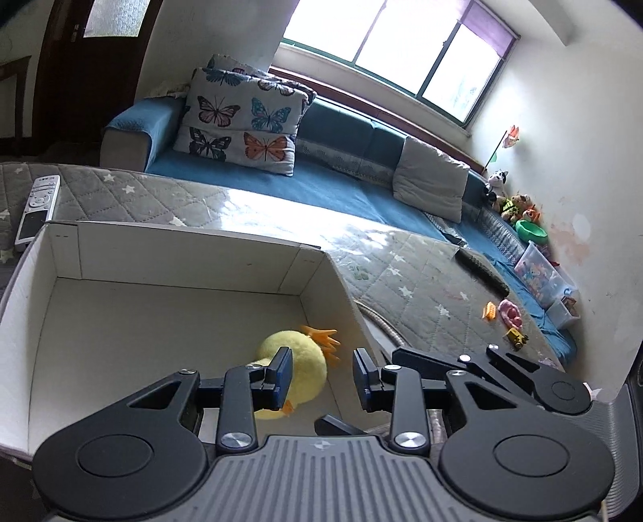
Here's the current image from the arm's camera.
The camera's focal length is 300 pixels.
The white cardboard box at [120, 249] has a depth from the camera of 8 inches.
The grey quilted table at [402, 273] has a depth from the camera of 18 inches.
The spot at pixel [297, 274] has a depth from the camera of 12 inches.
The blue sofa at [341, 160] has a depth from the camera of 66 inches.
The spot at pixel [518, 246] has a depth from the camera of 69 inches.
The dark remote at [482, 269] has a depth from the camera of 24 inches.
